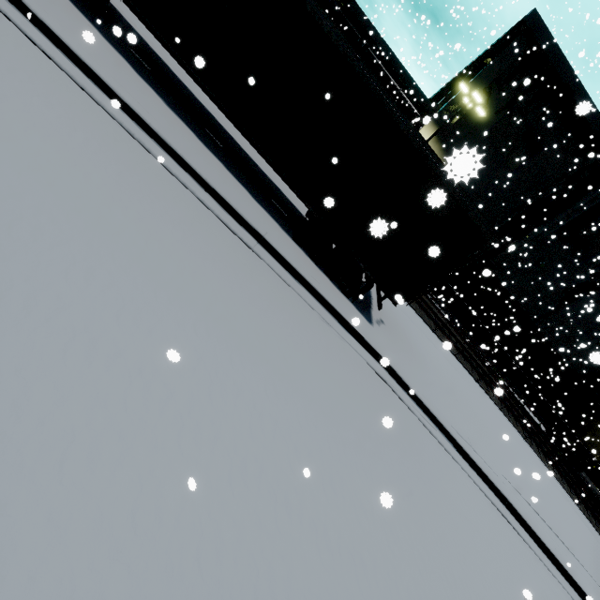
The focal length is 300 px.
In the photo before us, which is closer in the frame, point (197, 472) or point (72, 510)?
point (72, 510)

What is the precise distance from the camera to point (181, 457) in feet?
8.98

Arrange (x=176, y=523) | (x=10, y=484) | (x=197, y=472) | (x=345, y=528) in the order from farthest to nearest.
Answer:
(x=345, y=528) > (x=197, y=472) > (x=176, y=523) > (x=10, y=484)

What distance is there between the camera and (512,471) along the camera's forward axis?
983 centimetres

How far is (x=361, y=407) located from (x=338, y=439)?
4.11 ft

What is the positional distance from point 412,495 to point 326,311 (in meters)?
3.88

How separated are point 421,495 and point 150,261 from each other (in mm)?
5943

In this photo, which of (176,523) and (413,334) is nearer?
(176,523)

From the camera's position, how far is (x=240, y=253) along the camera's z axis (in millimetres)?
5930

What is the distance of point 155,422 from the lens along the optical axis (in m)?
2.76

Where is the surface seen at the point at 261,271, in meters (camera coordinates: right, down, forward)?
(-0.79, -0.58, 6.11)

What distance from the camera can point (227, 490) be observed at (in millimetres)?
2861

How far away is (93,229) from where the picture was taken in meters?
3.60

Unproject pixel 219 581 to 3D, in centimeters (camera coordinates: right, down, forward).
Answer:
(-64, 223, 238)

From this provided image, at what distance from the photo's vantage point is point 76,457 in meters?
2.20

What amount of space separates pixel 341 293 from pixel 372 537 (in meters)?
5.36

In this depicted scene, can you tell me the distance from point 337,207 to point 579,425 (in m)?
40.8

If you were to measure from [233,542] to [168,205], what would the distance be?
475 centimetres

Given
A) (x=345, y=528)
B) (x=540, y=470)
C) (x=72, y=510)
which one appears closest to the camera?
(x=72, y=510)

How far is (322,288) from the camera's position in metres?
7.24

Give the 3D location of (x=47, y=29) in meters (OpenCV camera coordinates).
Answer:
(-4.49, -4.80, 5.33)

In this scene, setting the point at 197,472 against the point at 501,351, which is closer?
the point at 197,472

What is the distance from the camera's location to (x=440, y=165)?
261 inches
